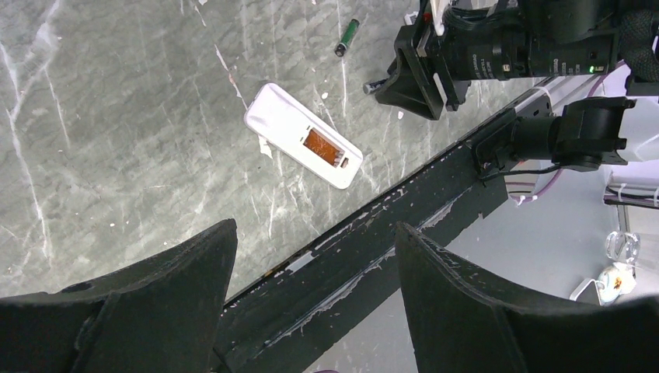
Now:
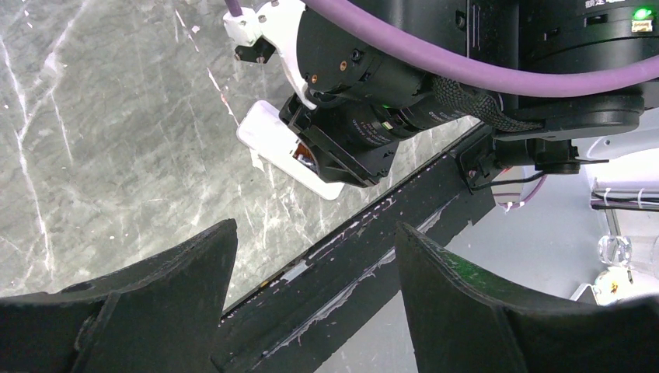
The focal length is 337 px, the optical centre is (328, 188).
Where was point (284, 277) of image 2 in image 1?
[288, 268]
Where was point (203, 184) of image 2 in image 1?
[208, 171]
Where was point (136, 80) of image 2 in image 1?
[137, 56]
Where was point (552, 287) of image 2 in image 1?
[556, 281]
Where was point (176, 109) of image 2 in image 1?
[180, 90]
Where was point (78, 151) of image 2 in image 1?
[76, 133]
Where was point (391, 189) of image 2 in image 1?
[402, 179]
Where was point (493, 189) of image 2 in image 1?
[507, 180]
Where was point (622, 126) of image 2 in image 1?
moved
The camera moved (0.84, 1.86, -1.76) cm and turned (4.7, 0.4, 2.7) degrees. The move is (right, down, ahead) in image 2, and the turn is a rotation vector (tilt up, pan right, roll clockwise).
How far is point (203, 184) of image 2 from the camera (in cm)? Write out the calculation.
Same point in image 1: (208, 171)
Lens distortion: small
Corrected for the turn = (208, 171) rotated by (-4.7, -0.4, -2.7) degrees = (205, 204)
Shift in y = 204 − 184 = 20 px
Pixels from centre = 204 − 188 = 16 px
Depth = (focal length × move down − pixels from centre × move ahead) / shift = (337 × 1.86 − 16 × (-1.76)) / 20 = (626.82 − (-28.16)) / 20 = 654.98 / 20 = 32.7 cm
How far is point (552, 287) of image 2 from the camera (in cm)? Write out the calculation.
Same point in image 1: (556, 281)
Lens distortion: small
Corrected for the turn = (556, 281) rotated by (-4.7, -0.4, -2.7) degrees = (563, 300)
Shift in y = 300 − 287 = 13 px
Pixels from centre = 300 − 188 = 112 px
Depth = (focal length × move down − pixels from centre × move ahead) / shift = (337 × 1.86 − 112 × (-1.76)) / 13 = (626.82 − (-197.12)) / 13 = 823.94 / 13 = 63.4 cm
